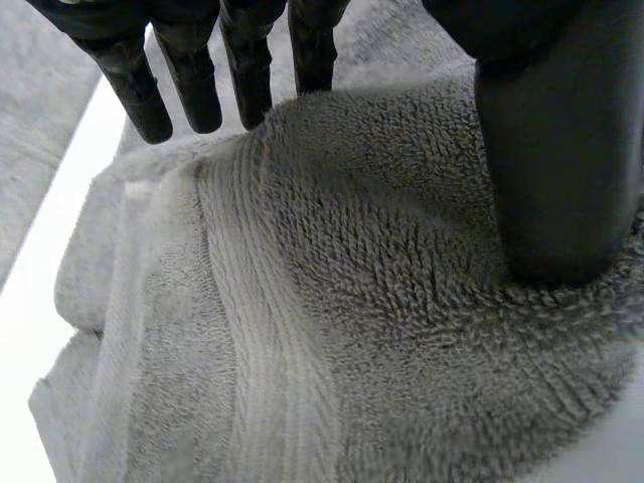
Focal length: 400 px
Between pixel (34, 355) and pixel (42, 99), the lens is nearest to pixel (34, 355).
Comparing pixel (78, 165) with pixel (53, 444), the object at greater depth is pixel (78, 165).
Pixel (9, 127) sits 50 cm from the camera.
The depth of pixel (69, 370) is 24 cm.
From the viewpoint of this photo, pixel (86, 405) is 22 cm away.
